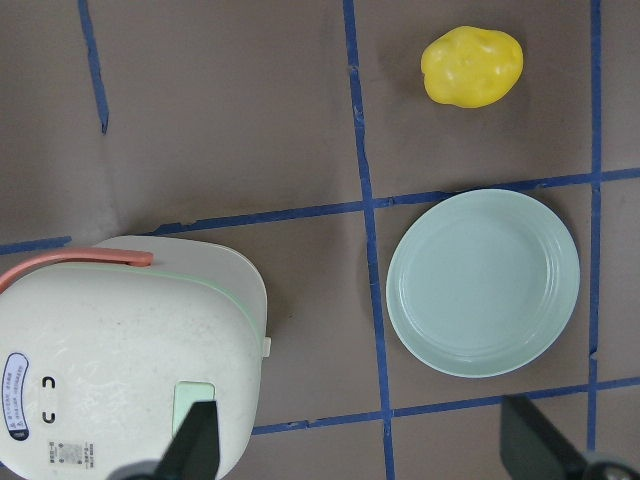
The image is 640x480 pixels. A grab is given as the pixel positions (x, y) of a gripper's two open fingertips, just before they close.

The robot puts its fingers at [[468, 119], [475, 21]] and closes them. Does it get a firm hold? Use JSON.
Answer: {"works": true}

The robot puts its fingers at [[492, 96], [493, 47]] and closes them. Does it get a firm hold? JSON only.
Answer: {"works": false, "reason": "too_narrow"}

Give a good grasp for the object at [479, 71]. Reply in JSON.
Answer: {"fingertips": [[458, 119], [474, 19]]}

